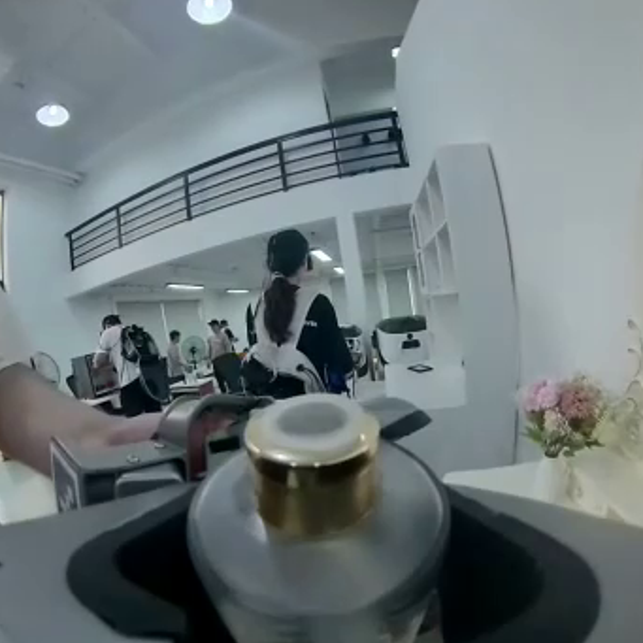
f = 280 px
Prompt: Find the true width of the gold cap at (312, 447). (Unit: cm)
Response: About 3.2 cm

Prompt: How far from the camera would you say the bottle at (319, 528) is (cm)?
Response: About 7.0 cm

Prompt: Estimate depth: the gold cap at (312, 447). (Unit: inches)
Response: About 2.8 in

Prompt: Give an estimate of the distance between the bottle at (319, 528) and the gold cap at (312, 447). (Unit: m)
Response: About 0.024 m

